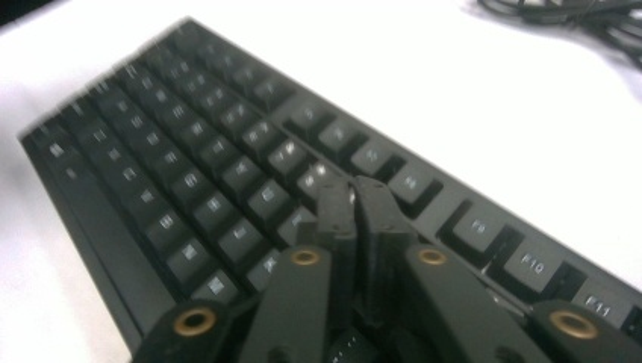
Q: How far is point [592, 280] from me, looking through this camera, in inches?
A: 3.8 inches
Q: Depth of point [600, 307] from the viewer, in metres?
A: 0.094 metres
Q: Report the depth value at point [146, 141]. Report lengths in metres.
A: 0.162 metres
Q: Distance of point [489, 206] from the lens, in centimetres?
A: 11.5 centimetres
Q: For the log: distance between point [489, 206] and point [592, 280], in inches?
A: 1.4 inches
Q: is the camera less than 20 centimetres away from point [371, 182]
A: yes
